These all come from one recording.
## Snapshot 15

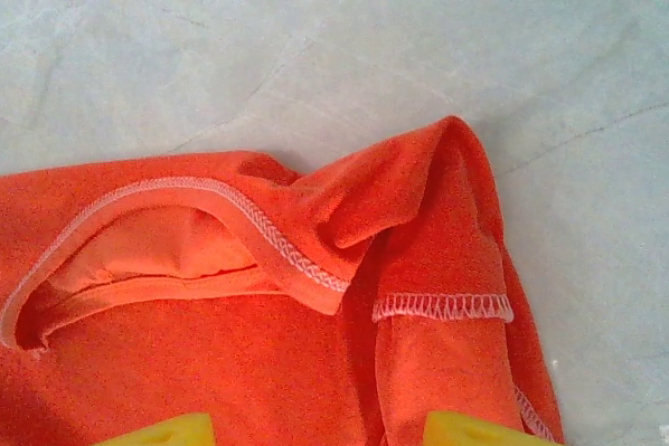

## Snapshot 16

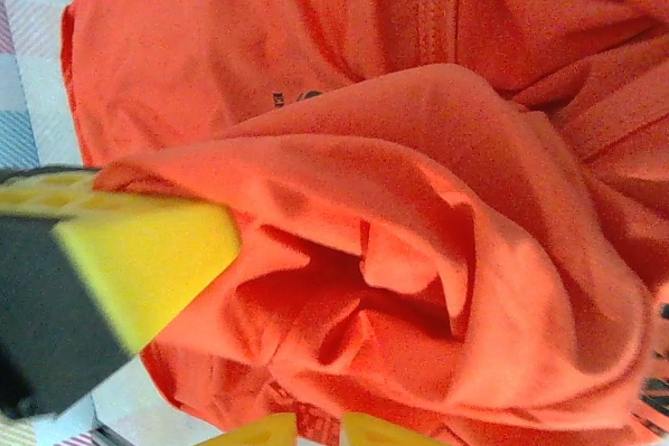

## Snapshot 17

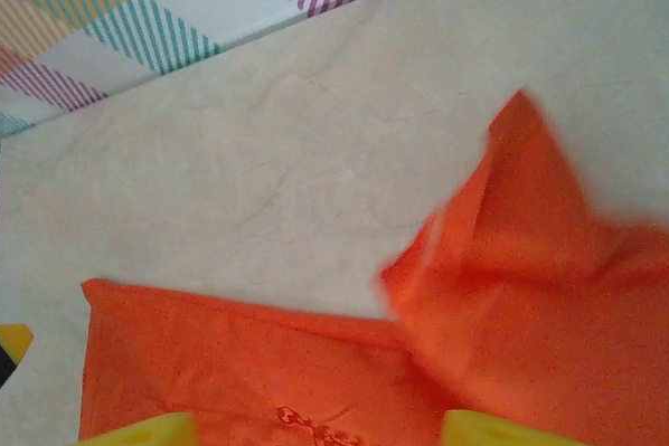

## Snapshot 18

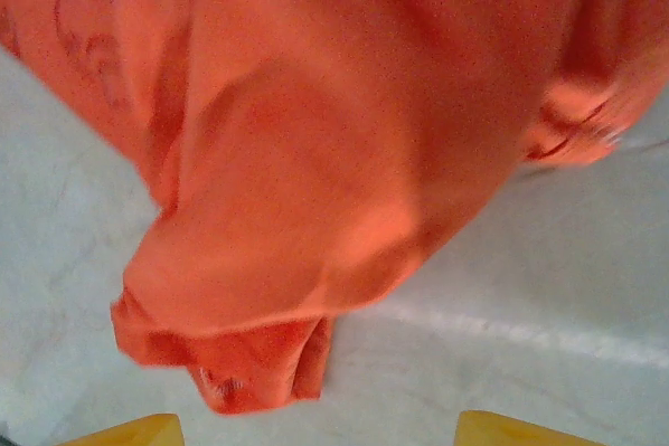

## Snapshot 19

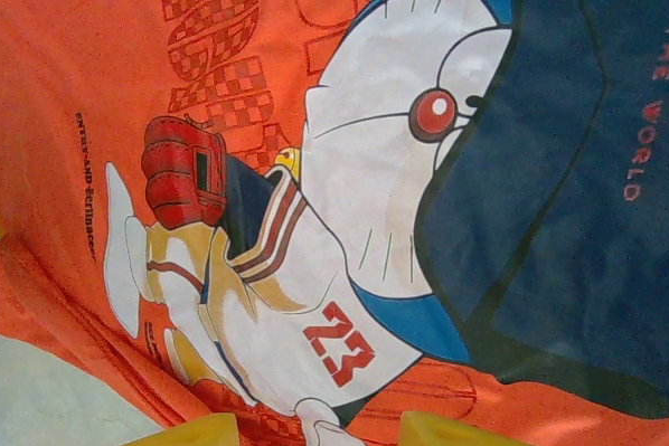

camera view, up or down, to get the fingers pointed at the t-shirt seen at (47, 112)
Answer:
up
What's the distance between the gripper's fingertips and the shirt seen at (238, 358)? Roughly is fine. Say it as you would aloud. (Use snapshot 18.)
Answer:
three inches
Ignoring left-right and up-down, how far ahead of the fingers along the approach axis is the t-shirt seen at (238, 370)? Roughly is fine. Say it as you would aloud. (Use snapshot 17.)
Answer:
eight inches
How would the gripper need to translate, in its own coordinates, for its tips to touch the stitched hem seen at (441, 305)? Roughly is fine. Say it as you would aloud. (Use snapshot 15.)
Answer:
right: one inch, up: zero inches, forward: two inches
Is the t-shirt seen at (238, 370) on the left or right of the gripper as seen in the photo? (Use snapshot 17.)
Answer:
left
